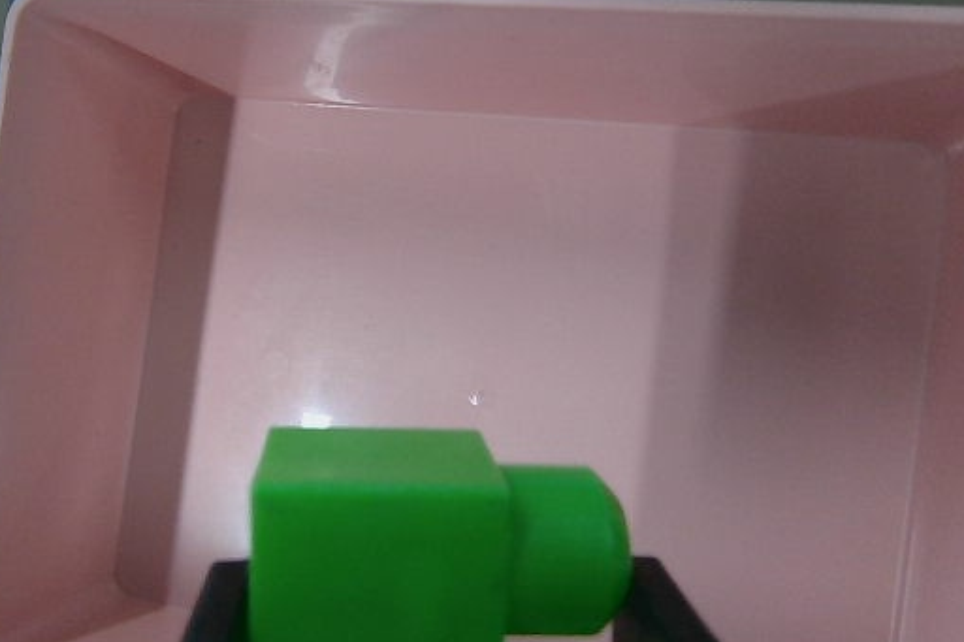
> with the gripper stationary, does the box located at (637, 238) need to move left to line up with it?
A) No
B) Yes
B
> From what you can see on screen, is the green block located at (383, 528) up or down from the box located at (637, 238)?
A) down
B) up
A
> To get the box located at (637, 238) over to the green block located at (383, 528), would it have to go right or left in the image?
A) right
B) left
B
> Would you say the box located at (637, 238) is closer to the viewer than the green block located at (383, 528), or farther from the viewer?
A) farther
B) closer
A
